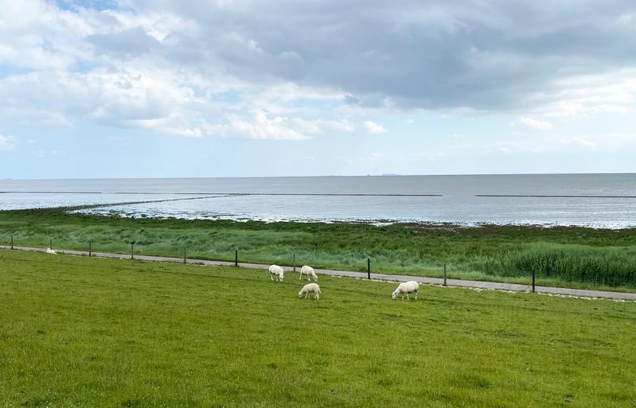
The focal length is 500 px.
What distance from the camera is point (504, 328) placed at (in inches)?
755

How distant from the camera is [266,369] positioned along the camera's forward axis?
1290 centimetres

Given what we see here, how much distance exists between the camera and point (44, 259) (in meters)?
38.7

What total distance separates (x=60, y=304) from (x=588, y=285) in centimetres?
3123

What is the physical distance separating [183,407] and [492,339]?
11367 mm

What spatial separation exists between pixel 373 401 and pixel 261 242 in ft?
177

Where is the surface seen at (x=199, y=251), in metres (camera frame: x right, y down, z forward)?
(-12.37, 4.98, 52.56)

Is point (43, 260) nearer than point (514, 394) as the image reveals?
No

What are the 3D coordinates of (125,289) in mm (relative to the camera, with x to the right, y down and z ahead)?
(-9512, 4245, 24891)

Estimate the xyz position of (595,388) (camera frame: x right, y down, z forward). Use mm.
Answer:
(6786, 4511, 12312)

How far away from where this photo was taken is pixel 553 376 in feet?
43.4

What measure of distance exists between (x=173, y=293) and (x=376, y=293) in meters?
10.7

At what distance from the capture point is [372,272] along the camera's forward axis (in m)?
38.3

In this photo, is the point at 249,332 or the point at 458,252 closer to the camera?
the point at 249,332

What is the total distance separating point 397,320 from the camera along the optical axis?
20219 mm

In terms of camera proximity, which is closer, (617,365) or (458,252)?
(617,365)

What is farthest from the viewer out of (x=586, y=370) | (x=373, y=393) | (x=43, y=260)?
(x=43, y=260)

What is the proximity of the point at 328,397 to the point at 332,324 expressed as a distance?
7886mm

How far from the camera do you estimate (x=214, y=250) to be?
5297 cm

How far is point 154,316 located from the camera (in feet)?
61.8

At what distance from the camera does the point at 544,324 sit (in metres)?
20.4

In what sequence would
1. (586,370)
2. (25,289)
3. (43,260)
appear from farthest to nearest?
(43,260) > (25,289) > (586,370)

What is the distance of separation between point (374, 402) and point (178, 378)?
4.68m
